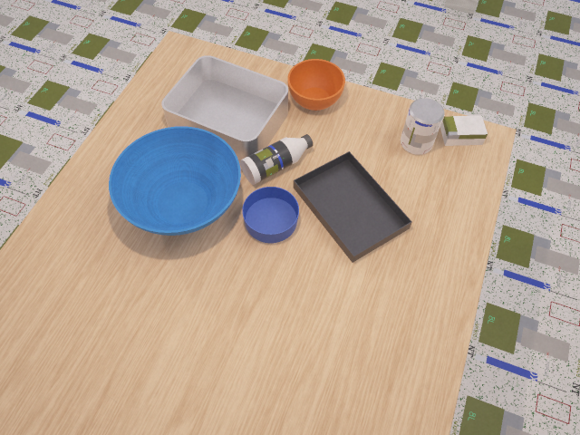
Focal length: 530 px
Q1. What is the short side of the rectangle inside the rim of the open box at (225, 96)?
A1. 18.3 centimetres.

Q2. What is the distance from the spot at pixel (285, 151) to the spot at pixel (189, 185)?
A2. 21.7 centimetres.

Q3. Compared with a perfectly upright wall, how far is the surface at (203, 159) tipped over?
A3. 42°.

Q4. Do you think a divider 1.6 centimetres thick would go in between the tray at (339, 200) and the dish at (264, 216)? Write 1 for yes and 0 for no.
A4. 1

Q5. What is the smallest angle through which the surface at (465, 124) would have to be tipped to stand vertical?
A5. 90°.

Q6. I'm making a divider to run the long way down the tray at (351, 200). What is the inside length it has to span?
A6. 21.1 centimetres.

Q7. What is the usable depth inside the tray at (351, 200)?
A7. 2.6 centimetres.

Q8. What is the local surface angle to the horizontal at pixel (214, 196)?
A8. 41°.

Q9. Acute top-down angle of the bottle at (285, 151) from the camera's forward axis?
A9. 55°.

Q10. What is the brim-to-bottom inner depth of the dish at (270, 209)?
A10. 3.6 centimetres.

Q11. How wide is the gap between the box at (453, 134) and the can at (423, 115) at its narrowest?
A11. 2.7 centimetres.

